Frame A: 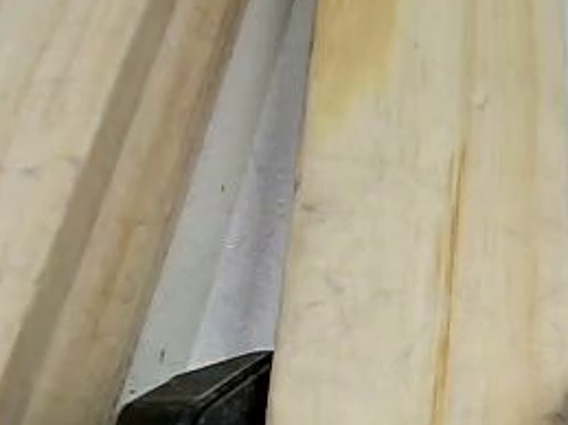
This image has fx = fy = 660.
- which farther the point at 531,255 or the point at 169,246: point at 169,246
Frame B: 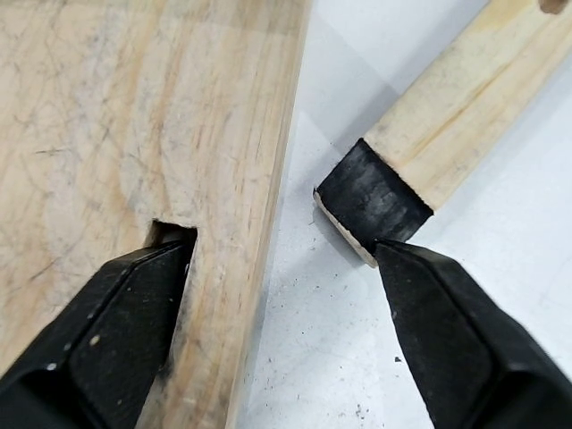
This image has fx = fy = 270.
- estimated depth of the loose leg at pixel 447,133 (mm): 93
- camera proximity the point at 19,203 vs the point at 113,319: point at 113,319
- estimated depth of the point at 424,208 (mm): 91
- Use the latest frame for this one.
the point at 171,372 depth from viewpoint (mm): 81
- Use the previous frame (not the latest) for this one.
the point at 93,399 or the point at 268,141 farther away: point at 268,141
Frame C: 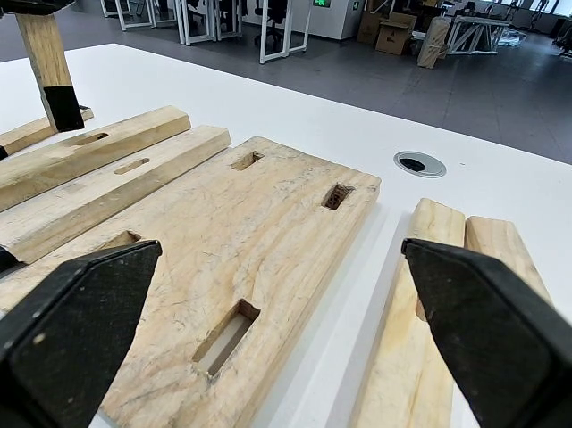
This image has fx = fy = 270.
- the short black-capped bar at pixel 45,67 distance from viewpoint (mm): 219
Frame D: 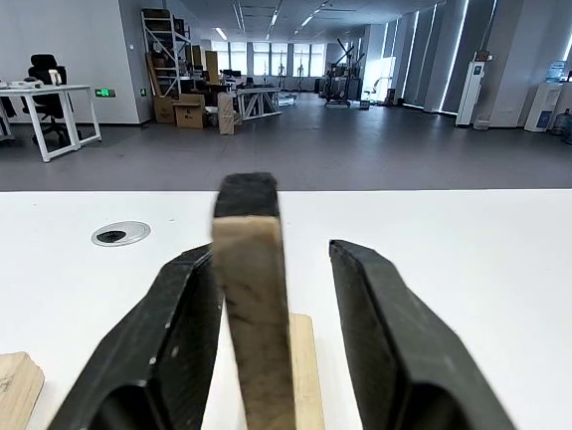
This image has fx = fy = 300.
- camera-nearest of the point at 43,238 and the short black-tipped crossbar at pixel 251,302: short black-tipped crossbar at pixel 251,302
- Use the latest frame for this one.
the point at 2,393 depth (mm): 138
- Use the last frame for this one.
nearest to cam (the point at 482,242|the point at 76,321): point at 76,321
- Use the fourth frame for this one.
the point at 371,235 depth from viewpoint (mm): 346
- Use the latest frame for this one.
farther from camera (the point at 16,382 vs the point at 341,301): point at 16,382
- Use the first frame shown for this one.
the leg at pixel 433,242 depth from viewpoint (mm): 91
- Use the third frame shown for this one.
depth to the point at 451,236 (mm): 200
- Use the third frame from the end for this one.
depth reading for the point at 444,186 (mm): 91
